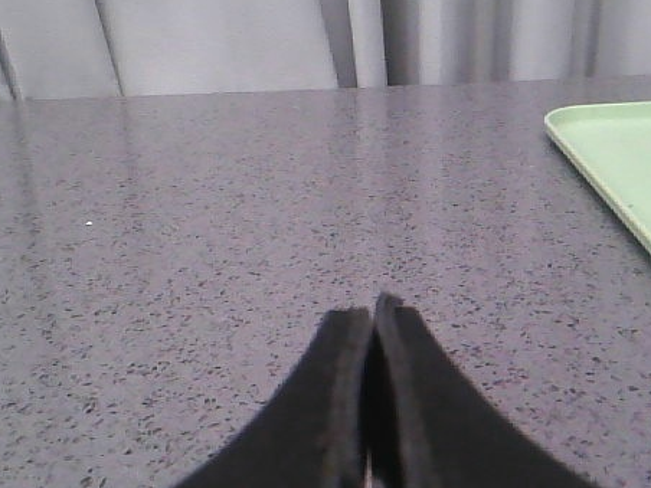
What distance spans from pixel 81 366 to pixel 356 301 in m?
0.110

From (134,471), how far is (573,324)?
0.166 metres

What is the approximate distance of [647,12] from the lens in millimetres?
604

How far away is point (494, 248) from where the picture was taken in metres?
0.335

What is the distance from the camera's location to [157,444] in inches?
9.30

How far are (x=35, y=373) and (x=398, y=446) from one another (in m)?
0.227

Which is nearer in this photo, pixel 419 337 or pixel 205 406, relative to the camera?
pixel 419 337

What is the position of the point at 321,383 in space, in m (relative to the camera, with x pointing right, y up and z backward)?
(0.000, -0.018, -0.093)

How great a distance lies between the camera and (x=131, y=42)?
62.6 cm

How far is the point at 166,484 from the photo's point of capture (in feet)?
0.721

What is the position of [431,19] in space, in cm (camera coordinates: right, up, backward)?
(9.2, 19.6, -60.1)

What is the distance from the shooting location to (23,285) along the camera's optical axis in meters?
0.339

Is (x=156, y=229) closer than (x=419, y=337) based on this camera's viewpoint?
No

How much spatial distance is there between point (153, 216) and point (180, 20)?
0.922ft

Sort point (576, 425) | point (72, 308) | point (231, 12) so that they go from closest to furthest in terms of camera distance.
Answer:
point (576, 425) → point (72, 308) → point (231, 12)

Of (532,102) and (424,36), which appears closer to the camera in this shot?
(532,102)

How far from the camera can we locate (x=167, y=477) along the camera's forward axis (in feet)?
0.731

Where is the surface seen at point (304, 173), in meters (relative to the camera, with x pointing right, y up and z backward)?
(-0.013, 0.045, -0.444)

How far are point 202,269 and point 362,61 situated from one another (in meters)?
0.345

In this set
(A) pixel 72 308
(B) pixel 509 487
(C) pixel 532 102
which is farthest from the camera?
(C) pixel 532 102

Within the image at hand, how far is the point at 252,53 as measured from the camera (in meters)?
0.626

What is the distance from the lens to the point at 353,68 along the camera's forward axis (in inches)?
25.22

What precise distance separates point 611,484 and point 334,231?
0.195 meters
